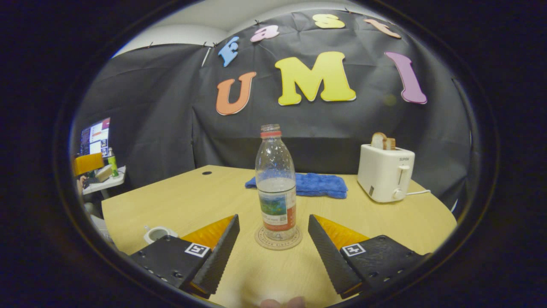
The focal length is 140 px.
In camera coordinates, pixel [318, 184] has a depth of 47.5 centimetres.
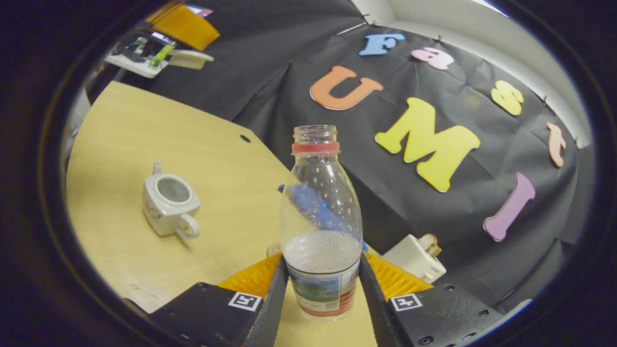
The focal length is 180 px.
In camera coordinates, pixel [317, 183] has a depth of 10.5 centimetres.
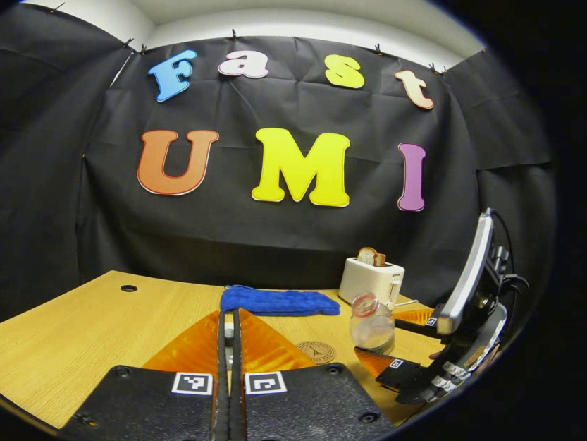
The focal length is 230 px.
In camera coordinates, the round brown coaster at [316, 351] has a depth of 40.0 centimetres.
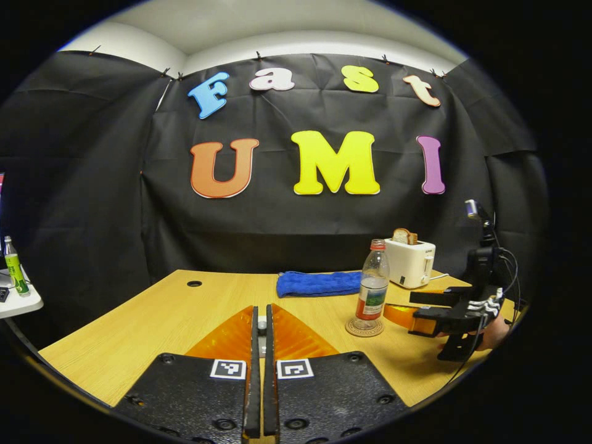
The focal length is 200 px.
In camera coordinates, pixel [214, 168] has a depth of 74.6 centimetres.
